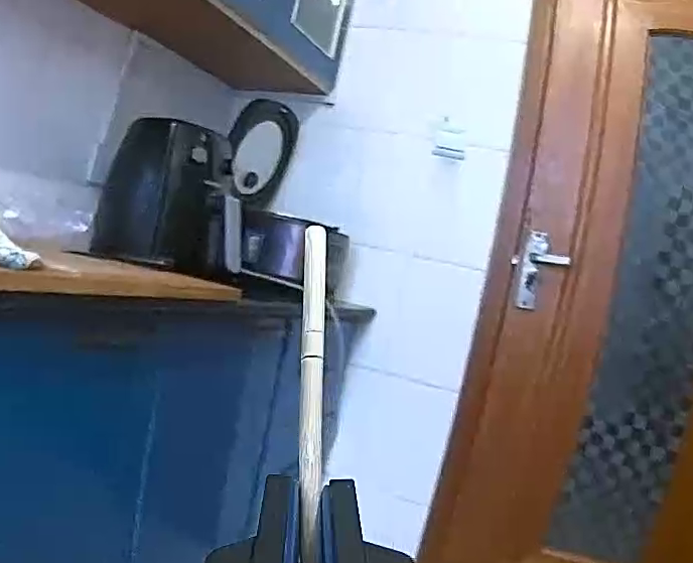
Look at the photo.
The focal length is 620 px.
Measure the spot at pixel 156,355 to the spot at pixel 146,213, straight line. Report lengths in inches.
14.3 in
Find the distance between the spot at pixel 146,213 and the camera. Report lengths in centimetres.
108.1 cm
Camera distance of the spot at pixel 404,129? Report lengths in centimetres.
154.8 cm
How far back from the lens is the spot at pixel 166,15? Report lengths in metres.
1.175 m
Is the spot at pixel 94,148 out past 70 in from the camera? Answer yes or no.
No
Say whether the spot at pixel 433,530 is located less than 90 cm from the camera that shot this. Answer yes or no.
No
